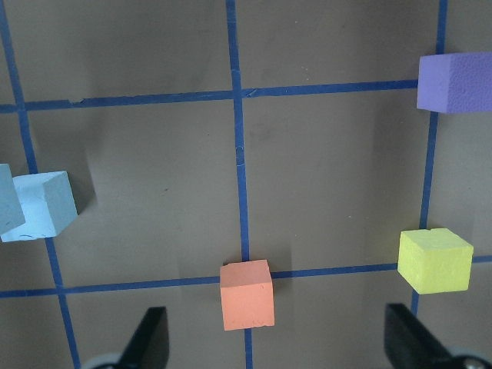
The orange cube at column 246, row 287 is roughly 6 centimeters across.
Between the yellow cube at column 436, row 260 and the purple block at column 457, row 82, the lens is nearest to the purple block.
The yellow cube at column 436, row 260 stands 6 centimeters high.
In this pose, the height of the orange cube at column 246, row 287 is 6 centimeters.
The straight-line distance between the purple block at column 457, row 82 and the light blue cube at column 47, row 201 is 44 centimeters.
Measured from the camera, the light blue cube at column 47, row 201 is 38 centimeters away.
